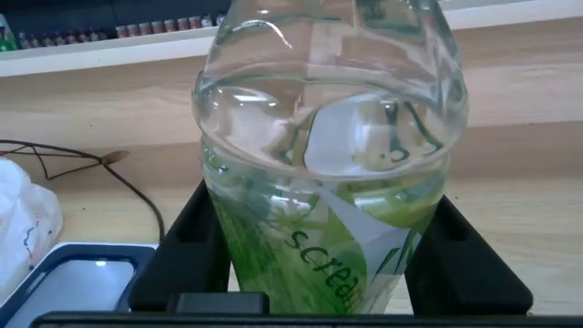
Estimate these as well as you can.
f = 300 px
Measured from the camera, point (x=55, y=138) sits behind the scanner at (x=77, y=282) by 0.357 m.
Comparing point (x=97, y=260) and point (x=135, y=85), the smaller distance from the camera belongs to point (x=97, y=260).
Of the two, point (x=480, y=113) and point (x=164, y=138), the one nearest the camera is point (x=480, y=113).
